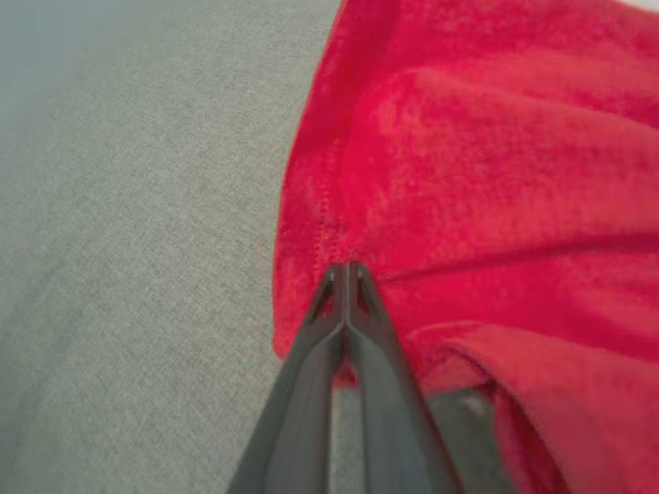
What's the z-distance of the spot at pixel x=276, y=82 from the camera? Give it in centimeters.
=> 20.0 cm.
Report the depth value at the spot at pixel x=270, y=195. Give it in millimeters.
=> 162 mm.
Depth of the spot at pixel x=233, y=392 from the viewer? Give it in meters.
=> 0.128 m.
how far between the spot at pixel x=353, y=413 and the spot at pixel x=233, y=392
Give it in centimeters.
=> 4.8 cm.
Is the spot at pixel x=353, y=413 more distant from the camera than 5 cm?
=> Yes.
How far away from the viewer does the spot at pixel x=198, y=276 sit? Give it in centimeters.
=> 15.6 cm.
